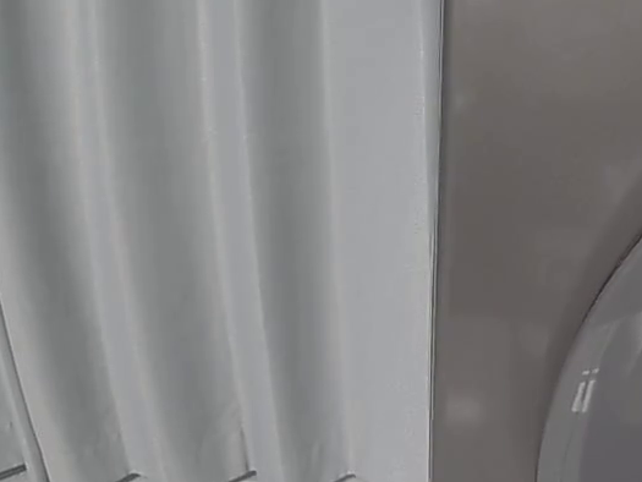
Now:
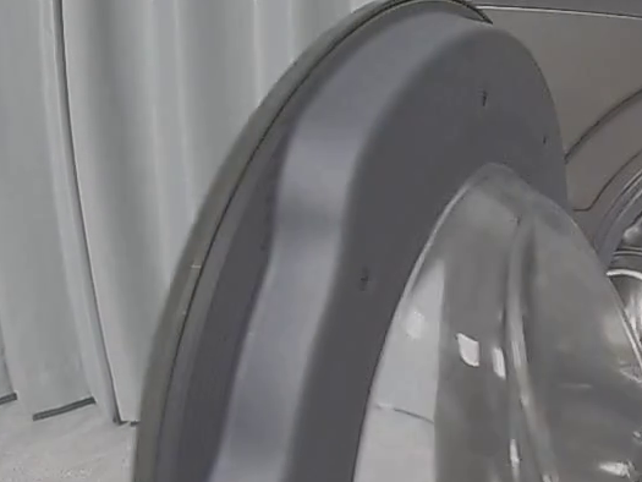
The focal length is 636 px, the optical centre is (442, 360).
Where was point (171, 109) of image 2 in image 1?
[94, 122]
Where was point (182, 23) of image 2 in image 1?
[103, 12]
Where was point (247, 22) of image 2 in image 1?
[190, 8]
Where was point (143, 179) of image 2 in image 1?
[67, 208]
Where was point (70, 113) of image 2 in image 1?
out of view
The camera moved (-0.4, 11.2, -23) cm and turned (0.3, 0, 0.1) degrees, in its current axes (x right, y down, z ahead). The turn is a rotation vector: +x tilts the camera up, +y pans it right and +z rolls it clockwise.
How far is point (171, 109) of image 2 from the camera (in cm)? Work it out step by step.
Same point in image 1: (94, 122)
Lens distortion: too large to triangulate
Depth ≈ 97.4 cm
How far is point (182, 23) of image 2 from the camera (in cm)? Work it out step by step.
Same point in image 1: (103, 12)
Lens distortion: too large to triangulate
Depth ≈ 89.8 cm
